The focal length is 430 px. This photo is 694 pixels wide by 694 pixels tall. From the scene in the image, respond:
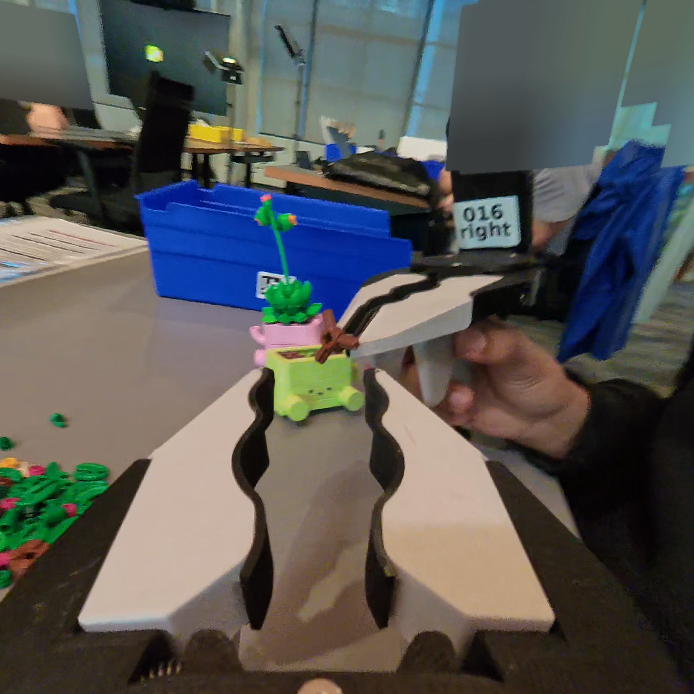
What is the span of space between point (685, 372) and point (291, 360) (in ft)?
0.878

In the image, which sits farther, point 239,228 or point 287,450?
point 239,228

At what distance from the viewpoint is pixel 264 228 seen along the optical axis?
0.457 meters

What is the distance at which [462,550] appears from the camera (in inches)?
2.76

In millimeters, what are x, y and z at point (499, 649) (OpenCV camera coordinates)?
(21, 42, 55)

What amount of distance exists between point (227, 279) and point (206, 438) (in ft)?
1.357

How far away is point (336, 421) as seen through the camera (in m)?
0.327

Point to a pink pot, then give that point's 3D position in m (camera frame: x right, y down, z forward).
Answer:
[286,334], at (-0.050, -0.008, 0.350)

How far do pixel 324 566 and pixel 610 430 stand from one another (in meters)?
0.217

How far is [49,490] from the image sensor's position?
202 millimetres

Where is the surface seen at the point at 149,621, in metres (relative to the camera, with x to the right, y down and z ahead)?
(-0.029, 0.040, 0.056)

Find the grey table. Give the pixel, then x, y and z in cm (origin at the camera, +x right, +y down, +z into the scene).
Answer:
[35,372], at (-23.7, 2.0, 31.6)

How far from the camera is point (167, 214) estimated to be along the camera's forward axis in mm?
449

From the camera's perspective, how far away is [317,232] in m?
0.460

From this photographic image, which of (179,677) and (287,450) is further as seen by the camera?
(287,450)

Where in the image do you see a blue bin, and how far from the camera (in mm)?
[213, 243], 464 mm

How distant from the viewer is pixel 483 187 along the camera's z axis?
0.276 metres

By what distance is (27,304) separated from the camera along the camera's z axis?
420mm

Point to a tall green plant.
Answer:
[283, 260]

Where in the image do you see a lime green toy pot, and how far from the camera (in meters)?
(313, 385), 0.316 meters

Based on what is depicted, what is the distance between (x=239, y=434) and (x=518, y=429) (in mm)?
249
